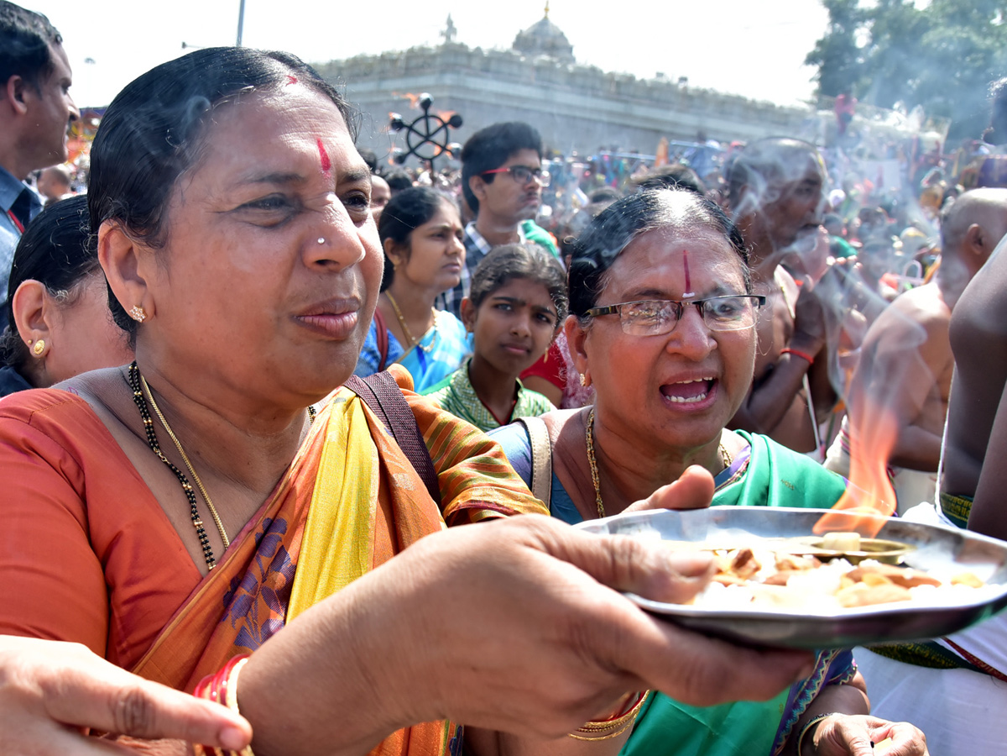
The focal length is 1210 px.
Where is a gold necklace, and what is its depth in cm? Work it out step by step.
Location: (186, 463)
Edge pixels: (140, 376), (228, 545)
Span in the image = √((228 − 140)² + (545 − 376)²) = 191 px
Physical span ≈ 12.4 cm
Depth = focal length × physical span ÷ span in the image = 1210 × 12.4 ÷ 191 = 78.6 cm
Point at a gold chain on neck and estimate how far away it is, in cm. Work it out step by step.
Location: (406, 328)
Edge pixels: (384, 291), (433, 347)
Span in the image = √((433 − 384)² + (347 − 291)²) = 74 px
Physical span ≈ 11.2 cm
Depth = focal length × physical span ÷ span in the image = 1210 × 11.2 ÷ 74 = 183.1 cm
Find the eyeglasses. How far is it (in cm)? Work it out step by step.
Location: (674, 312)
Edge pixels: (589, 317), (764, 302)
Span in the image = √((764 − 589)² + (317 − 302)²) = 176 px
Physical span ≈ 14.9 cm
Depth = focal length × physical span ÷ span in the image = 1210 × 14.9 ÷ 176 = 102.4 cm
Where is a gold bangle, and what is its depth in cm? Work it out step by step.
Location: (610, 725)
Edge pixels: (574, 739), (649, 695)
Span in the image = √((649 − 574)² + (739 − 695)²) = 87 px
Physical span ≈ 5.6 cm
Depth = focal length × physical span ÷ span in the image = 1210 × 5.6 ÷ 87 = 77.9 cm
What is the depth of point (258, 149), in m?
0.79
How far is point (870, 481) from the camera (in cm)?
90.7
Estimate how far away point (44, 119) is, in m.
1.50
